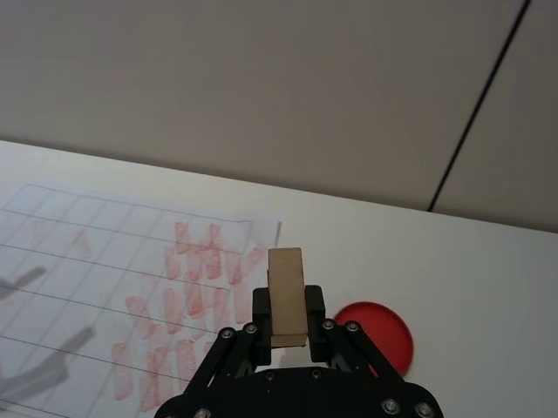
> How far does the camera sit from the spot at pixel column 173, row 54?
0.336 meters.
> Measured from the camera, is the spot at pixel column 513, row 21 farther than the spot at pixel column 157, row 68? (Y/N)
N
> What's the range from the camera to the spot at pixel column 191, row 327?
Its depth is about 0.283 meters.
